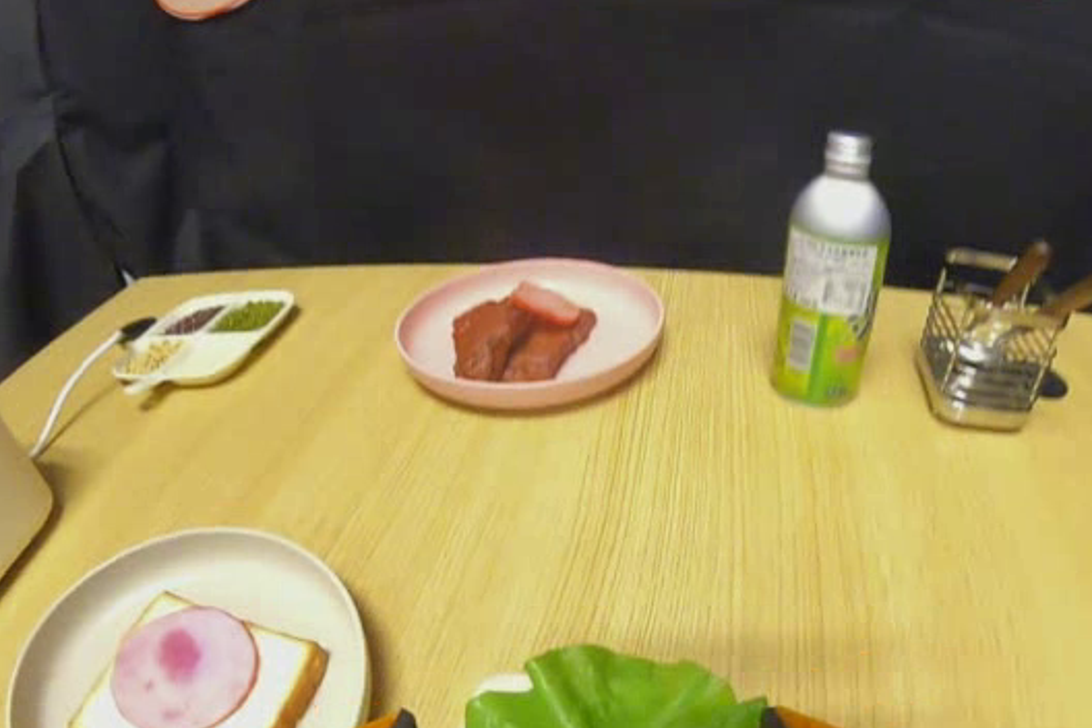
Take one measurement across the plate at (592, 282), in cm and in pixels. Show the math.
Real size ≈ 20.7 cm
Opposite edges: (396, 335), (660, 335)
Size in pixels = 660 - 396 = 264 px
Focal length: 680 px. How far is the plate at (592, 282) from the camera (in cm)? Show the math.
Distance = focal length · real size / size in pixels = 680 · 20.7 / 264 = 53.3 cm
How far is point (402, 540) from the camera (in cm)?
34.9
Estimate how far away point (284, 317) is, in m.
0.605
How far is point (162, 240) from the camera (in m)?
0.862
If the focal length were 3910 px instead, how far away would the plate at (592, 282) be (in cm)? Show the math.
Distance = focal length · real size / size in pixels = 3910 · 20.7 / 264 = 306.6 cm
